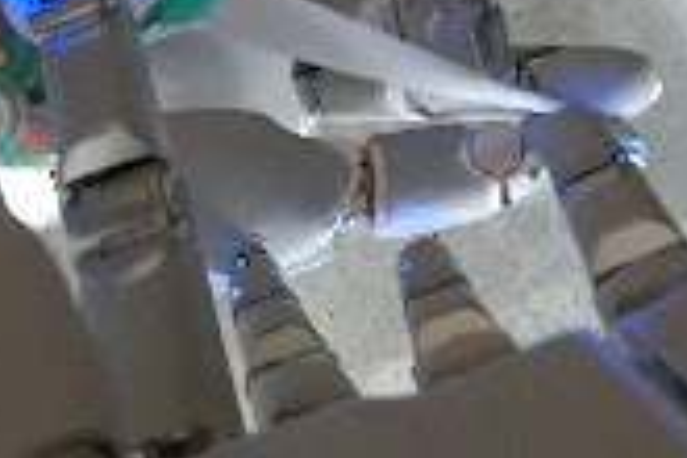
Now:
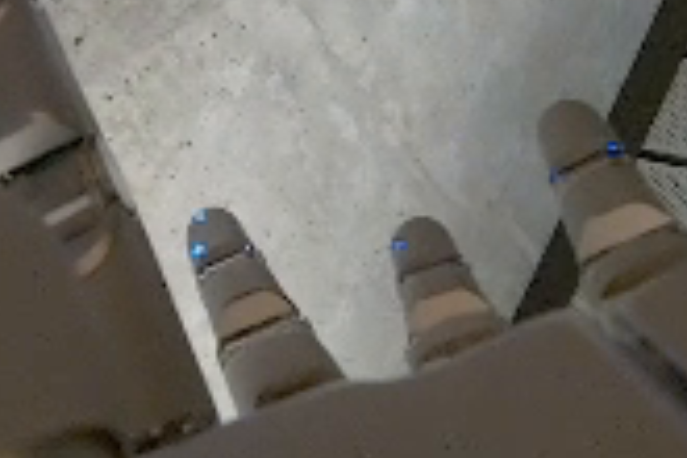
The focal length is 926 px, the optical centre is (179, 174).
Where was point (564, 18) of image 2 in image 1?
out of view
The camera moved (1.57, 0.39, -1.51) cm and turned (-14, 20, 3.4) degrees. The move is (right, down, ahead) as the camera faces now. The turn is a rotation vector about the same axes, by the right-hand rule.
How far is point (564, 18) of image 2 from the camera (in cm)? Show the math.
In image 1: out of view, so can't triangulate
Depth by eye ~ 144.3 cm
